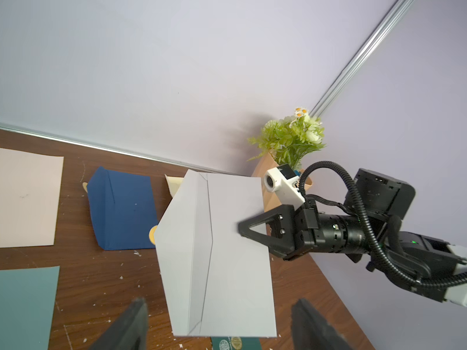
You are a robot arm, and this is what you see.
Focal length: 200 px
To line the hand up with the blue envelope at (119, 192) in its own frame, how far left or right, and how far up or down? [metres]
0.23 m left, 0.13 m down

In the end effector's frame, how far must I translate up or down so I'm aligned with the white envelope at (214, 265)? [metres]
0.11 m down

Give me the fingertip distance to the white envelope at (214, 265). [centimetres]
Around 17 cm

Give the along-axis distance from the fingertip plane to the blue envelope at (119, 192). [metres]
Around 0.35 m

